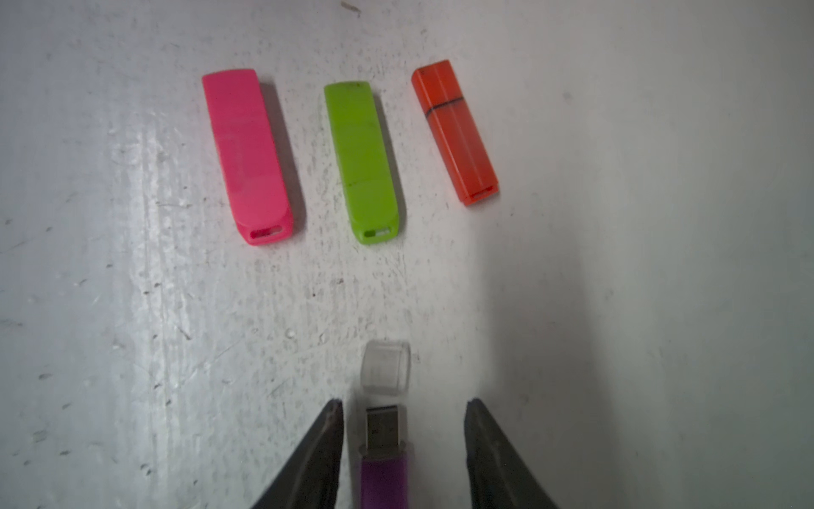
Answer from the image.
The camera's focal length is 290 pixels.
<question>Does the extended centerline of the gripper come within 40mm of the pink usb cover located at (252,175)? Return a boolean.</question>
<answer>false</answer>
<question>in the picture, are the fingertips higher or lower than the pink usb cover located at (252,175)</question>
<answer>lower</answer>
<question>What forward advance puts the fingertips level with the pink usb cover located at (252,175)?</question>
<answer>35mm</answer>
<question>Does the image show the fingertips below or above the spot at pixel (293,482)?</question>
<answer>above</answer>
